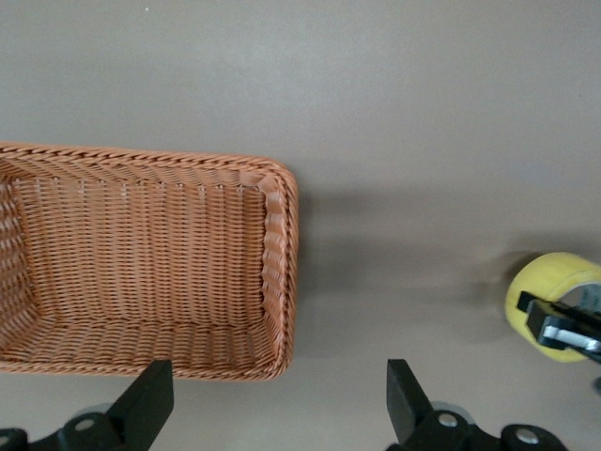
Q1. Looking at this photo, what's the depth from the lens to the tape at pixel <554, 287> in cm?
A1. approx. 37.0 cm

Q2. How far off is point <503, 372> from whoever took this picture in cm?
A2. approx. 47.4 cm

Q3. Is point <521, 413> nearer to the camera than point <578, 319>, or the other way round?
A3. point <578, 319>

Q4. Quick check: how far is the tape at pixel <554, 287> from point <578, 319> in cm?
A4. approx. 4.5 cm

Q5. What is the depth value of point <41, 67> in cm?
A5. approx. 36.5 cm

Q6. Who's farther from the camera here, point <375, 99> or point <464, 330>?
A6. point <464, 330>

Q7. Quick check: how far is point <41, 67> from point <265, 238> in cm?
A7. approx. 28.5 cm

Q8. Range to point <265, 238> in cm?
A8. approx. 40.5 cm

